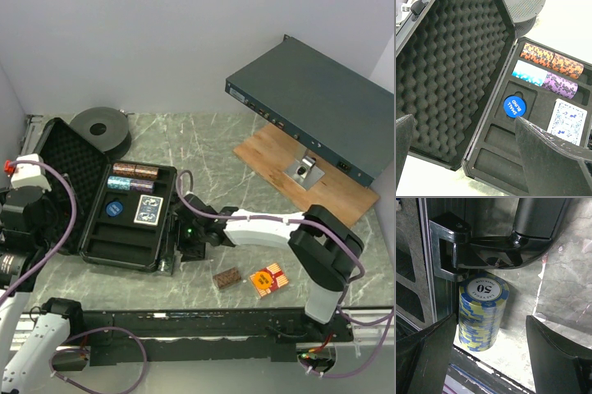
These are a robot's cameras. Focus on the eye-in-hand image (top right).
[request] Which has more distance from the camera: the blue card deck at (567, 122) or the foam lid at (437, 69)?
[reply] the blue card deck
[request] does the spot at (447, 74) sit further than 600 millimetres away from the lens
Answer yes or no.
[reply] no
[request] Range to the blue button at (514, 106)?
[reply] 391 millimetres
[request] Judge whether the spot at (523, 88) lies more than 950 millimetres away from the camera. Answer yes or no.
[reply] no
